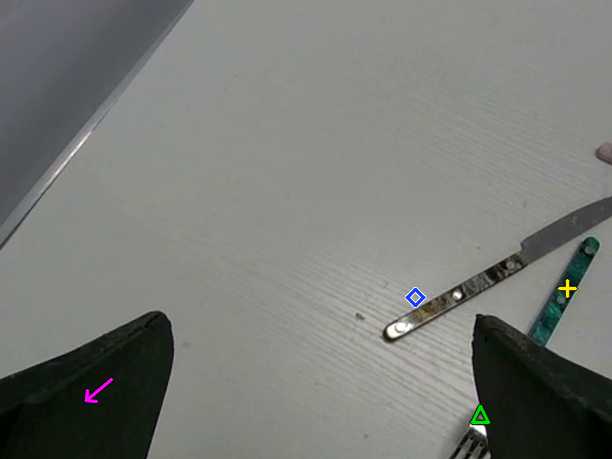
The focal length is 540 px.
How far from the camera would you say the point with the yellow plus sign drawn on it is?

14.5 in

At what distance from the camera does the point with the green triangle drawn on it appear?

13.4 in

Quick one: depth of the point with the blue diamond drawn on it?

14.8 in

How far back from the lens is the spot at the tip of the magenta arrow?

4.0 in

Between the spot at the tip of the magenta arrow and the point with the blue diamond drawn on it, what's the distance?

11.8 in

